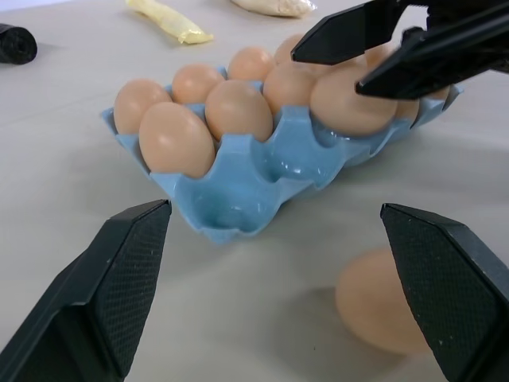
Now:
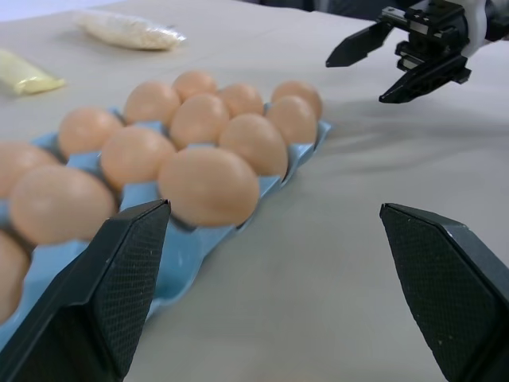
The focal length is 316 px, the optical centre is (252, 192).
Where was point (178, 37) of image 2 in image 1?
[312, 6]
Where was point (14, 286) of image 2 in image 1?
[207, 160]
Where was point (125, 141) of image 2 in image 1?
[287, 73]
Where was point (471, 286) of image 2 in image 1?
on the gripper
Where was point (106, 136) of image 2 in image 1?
[267, 71]
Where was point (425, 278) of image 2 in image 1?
on the gripper
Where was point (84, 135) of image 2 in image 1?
[251, 68]
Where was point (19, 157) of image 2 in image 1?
[210, 76]
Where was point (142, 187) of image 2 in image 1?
[297, 110]
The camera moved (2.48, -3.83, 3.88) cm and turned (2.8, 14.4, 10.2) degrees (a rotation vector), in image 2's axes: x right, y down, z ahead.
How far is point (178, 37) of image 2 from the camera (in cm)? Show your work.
Match in image 1: (312, 6)
Lens distortion: small
Without the rotation = (312, 6) rotated by (-2.8, -14.4, -10.2) degrees = (200, 26)
Disparity in x = 200 - 178 = 22 px
Pixels from centre = 200 - 252 = -52 px
Depth = (focal length * move right - pixels from centre * move ahead) / disparity = (316 * 2.48 - (-52) * 3.88) / 22 = (783.68 - (-201.76)) / 22 = 985.44 / 22 = 44.8 cm
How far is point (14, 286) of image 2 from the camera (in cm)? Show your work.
Match in image 1: (207, 160)
Lens distortion: small
Without the rotation = (207, 160) rotated by (-2.8, -14.4, -10.2) degrees = (118, 190)
Disparity in x = 118 - 14 = 104 px
Pixels from centre = 118 - 252 = -134 px
Depth = (focal length * move right - pixels from centre * move ahead) / disparity = (316 * 2.48 - (-134) * 3.88) / 104 = (783.68 - (-519.92)) / 104 = 1303.6 / 104 = 12.5 cm
